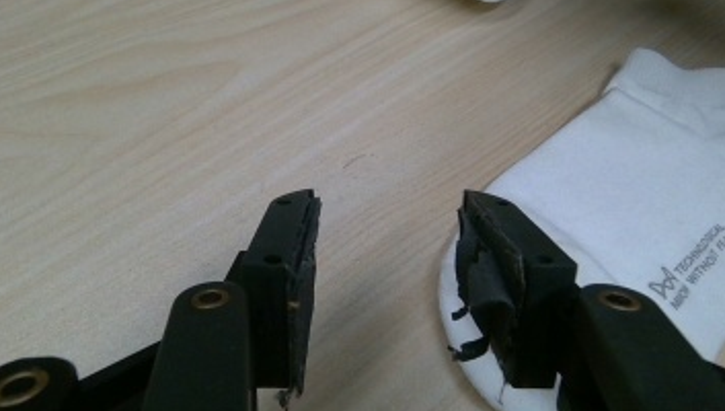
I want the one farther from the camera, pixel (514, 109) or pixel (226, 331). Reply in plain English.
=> I think pixel (514, 109).
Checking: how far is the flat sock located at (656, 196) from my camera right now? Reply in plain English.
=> Maybe 16.0 centimetres.
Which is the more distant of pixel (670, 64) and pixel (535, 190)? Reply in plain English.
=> Pixel (670, 64) is more distant.
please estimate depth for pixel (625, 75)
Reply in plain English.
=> Estimated at 18.7 centimetres.
